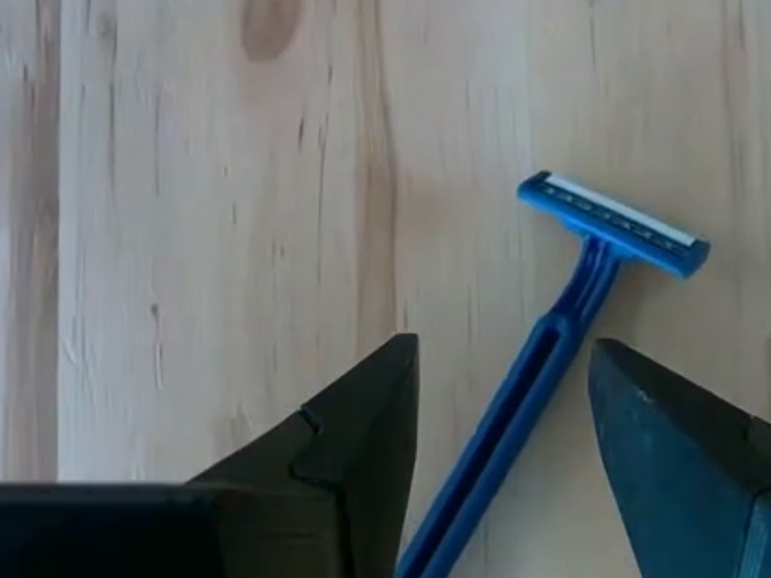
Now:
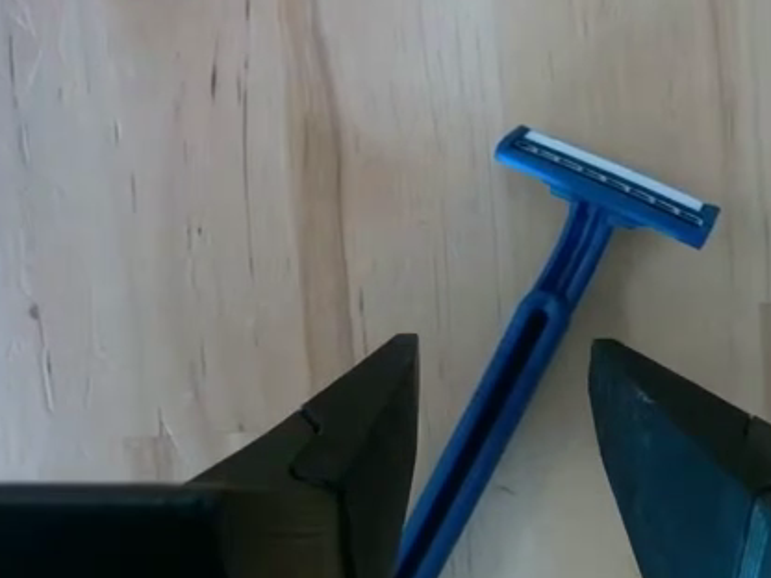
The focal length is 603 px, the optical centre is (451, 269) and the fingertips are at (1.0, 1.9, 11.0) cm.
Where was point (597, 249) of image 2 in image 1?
[608, 278]
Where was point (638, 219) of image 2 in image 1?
[638, 253]
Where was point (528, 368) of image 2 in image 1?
[540, 379]
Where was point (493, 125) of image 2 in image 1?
[524, 169]
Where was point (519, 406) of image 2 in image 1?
[533, 413]
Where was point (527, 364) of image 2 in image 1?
[539, 375]
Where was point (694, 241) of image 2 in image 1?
[683, 273]
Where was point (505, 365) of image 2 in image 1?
[519, 376]
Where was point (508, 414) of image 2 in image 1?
[521, 420]
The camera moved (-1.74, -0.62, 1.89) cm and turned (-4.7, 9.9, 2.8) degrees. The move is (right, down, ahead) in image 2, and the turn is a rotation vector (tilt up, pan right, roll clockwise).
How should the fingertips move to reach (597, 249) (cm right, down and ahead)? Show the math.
In image 1: (608, 278)
Lens distortion: small
With the camera's turn undone = (608, 278) rotated by (4.7, -9.9, -2.8) degrees = (500, 224)
Shift in x = 500 - 597 = -97 px
Pixels from centre = 500 - 451 = 49 px
Depth = (focal length * move right - pixels from centre * move ahead) / shift = (603 * (-1.74) - 49 * 1.89) / (-97) = (-1049.22 - 92.61) / (-97) = -1141.83 / (-97) = 11.8 cm
Right of the camera = (x - centre x) * depth / focal length = (597 - 451) * 11.8 / 603 = 2.9 cm
Down from the camera = (y - centre y) * depth / focal length = (249 - 269) * 11.8 / 603 = -0.4 cm
From the fingertips = (right, down, depth) - fingertips = (2.9, -0.4, 11.8) - (1.0, 1.9, 11.0) = (1.9, -2.3, 0.8) cm
Between the fingers? no
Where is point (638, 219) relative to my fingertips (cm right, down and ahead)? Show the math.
In image 1: (638, 253)
Lens distortion: small
With the camera's turn undone = (638, 253) rotated by (4.7, -9.9, -2.8) degrees = (527, 198)
Shift in x = 527 - 638 = -111 px
Pixels from centre = 527 - 451 = 76 px
Depth = (focal length * move right - pixels from centre * move ahead) / shift = (603 * (-1.74) - 76 * 1.89) / (-111) = (-1049.22 - 143.64) / (-111) = -1192.86 / (-111) = 10.7 cm
Right of the camera = (x - centre x) * depth / focal length = (638 - 451) * 10.7 / 603 = 3.3 cm
Down from the camera = (y - centre y) * depth / focal length = (219 - 269) * 10.7 / 603 = -0.9 cm
From the fingertips = (right, down, depth) - fingertips = (3.3, -0.9, 10.7) - (1.0, 1.9, 11.0) = (2.3, -2.8, -0.3) cm
Between the fingers? no
